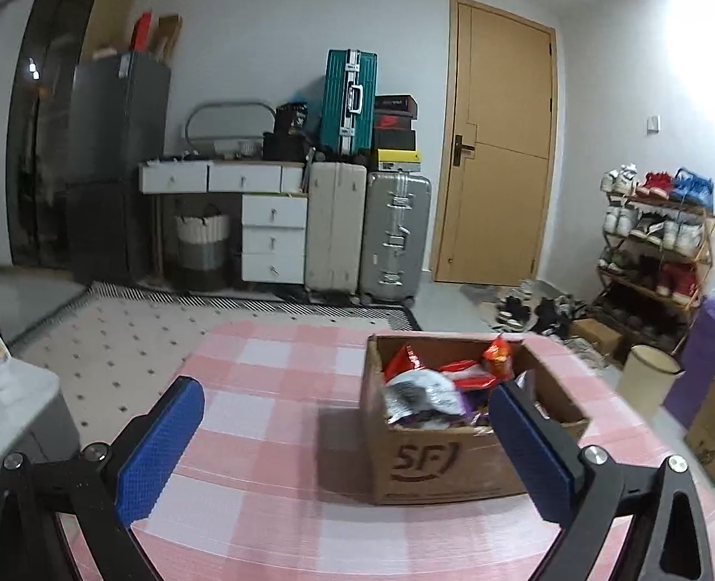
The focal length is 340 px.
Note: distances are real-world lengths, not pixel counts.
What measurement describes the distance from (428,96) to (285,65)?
0.99 meters

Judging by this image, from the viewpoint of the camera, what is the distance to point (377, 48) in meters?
1.89

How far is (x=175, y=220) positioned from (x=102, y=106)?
0.89 metres

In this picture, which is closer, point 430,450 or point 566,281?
point 430,450

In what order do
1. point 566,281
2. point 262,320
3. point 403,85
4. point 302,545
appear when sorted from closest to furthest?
point 302,545 → point 262,320 → point 403,85 → point 566,281

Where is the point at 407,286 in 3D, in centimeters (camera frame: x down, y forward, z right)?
(-2.2, 192.5, 28.5)

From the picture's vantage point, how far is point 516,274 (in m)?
2.56

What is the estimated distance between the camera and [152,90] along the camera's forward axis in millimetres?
1598

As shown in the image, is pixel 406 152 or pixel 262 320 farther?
pixel 406 152

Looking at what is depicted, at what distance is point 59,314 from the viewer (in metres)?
1.33

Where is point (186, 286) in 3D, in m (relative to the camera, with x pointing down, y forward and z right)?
(-0.022, 1.823, -0.998)

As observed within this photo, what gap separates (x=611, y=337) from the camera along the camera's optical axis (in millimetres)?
1329

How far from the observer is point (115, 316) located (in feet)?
4.66

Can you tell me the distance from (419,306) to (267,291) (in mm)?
902

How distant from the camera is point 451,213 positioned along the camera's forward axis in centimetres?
234.1

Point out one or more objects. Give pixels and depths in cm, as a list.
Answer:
- box (442, 460): 24.8 cm

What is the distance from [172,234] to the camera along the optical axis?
188.0cm

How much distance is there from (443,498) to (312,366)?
0.931ft
